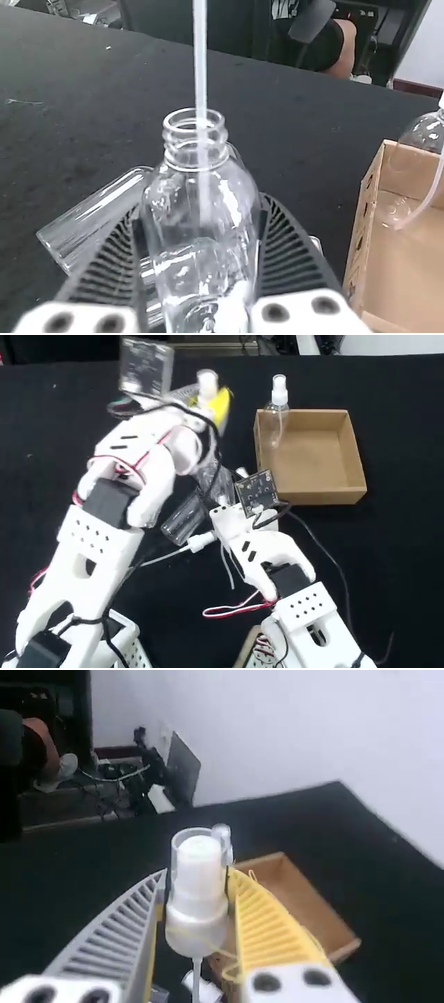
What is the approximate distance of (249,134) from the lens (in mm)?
359

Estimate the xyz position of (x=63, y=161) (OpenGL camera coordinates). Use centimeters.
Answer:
(-16.5, 0.2, -33.8)

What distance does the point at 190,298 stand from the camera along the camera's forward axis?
12.4 cm

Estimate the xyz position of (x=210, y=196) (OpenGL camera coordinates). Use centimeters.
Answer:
(-0.3, -1.2, -11.2)

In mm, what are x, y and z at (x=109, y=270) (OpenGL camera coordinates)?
(-33, -32, -96)

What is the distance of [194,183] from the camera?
111 mm

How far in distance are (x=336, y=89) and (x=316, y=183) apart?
166 mm

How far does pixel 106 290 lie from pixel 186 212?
3.7 cm

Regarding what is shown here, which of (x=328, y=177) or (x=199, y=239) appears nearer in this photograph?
(x=199, y=239)

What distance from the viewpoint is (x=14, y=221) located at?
0.286m

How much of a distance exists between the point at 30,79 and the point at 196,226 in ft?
1.459

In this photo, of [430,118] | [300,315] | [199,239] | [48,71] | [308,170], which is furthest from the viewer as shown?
[48,71]

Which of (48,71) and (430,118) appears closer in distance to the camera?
(430,118)

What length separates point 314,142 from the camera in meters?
0.348

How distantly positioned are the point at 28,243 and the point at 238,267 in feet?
0.745

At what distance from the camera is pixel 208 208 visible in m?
0.113

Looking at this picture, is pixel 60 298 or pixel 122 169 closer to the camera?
pixel 60 298

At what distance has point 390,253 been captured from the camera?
243 millimetres

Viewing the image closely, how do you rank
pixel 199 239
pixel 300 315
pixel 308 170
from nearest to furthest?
pixel 300 315, pixel 199 239, pixel 308 170

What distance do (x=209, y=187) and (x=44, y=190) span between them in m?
0.262

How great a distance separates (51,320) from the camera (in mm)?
74

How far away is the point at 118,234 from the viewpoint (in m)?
0.111

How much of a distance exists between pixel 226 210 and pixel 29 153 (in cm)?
31.4
